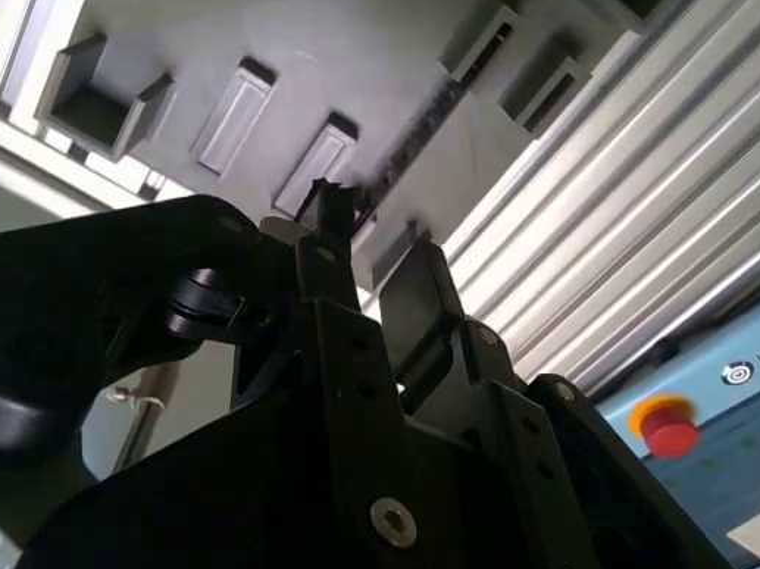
Carrying the red button to the grey holder at <106, 127> means a horizontal move to the left in the frame.
Toward the grey holder at <106, 127>, the red button must move in the image in this vertical direction: up.
